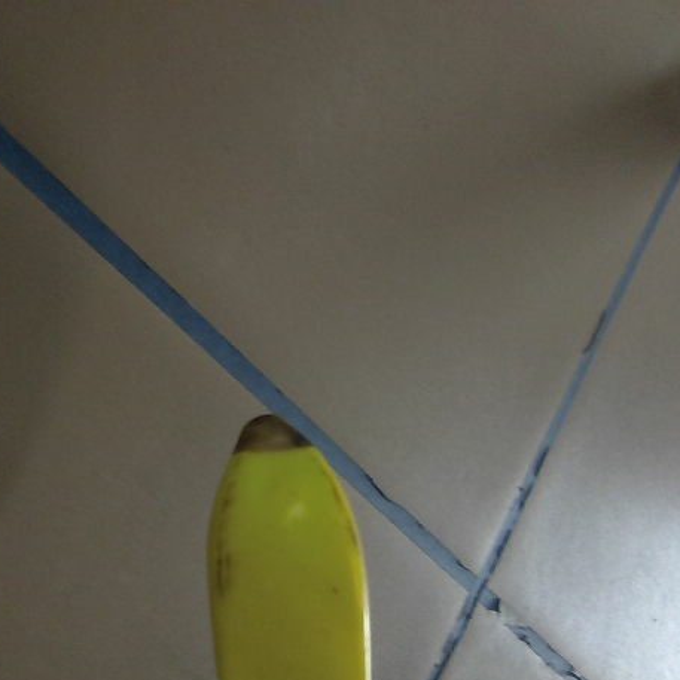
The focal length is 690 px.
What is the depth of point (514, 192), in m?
0.381
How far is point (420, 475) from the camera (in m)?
0.357
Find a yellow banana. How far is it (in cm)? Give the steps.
Pixel: (284, 551)
Opposite edges: (209, 571), (362, 562)
Span in pixels = √((362 - 209)² + (571 - 562)²) = 153 px
Real span ≈ 2.9 cm
Distance from the camera = focal length × real span / span in pixels = 690 × 2.9 / 153 = 13.1 cm
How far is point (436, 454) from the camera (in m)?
0.362
